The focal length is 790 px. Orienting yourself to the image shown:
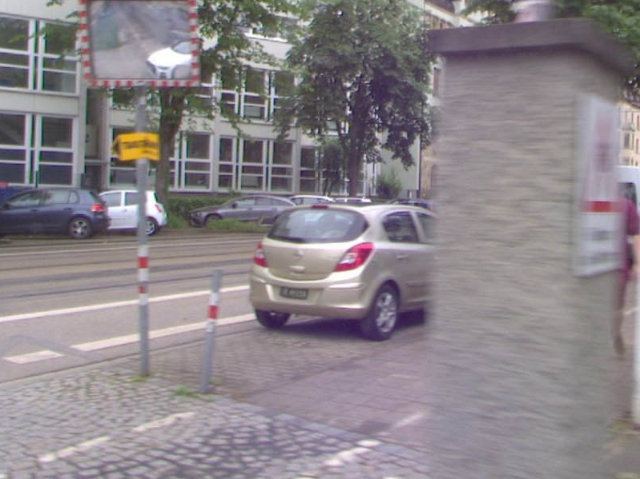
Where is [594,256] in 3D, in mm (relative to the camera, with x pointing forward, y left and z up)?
(2269, -814, -48)

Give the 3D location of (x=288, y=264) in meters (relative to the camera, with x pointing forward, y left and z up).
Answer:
(8.81, 0.32, -0.25)

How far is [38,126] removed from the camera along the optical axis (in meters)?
33.0

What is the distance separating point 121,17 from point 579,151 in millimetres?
31915

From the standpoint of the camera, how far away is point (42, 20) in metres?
32.9

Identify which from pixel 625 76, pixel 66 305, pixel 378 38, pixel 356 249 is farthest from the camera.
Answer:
pixel 378 38

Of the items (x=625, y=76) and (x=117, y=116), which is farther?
(x=117, y=116)

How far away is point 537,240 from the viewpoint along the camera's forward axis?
2226 mm

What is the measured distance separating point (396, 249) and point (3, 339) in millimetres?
4187

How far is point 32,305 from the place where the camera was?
10.7 metres

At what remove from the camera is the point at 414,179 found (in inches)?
2244

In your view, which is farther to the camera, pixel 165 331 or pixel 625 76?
pixel 165 331

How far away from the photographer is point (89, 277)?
13.8 meters

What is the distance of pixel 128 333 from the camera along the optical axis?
359 inches

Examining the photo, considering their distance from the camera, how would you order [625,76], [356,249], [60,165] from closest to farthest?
[625,76]
[356,249]
[60,165]

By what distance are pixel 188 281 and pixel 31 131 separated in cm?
2215

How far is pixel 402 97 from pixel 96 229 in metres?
18.2

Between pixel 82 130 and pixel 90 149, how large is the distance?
4.91 meters

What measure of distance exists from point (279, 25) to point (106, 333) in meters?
23.1

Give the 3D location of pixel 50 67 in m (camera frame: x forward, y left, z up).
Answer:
(37.30, 12.39, 7.68)

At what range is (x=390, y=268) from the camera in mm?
8739

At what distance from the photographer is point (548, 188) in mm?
2215

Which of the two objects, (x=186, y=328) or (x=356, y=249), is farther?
(x=186, y=328)
